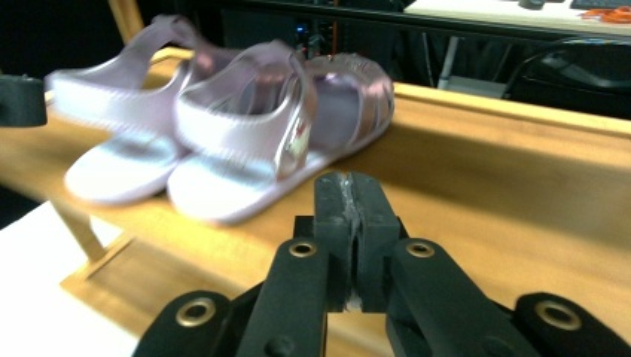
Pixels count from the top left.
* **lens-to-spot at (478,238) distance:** 155 mm.
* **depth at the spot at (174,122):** 174 mm.
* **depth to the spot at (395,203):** 176 mm.
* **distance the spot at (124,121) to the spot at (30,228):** 386 mm.
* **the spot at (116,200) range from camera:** 165 mm.
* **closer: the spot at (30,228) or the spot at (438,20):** The spot at (30,228).
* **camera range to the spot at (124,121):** 158 mm.
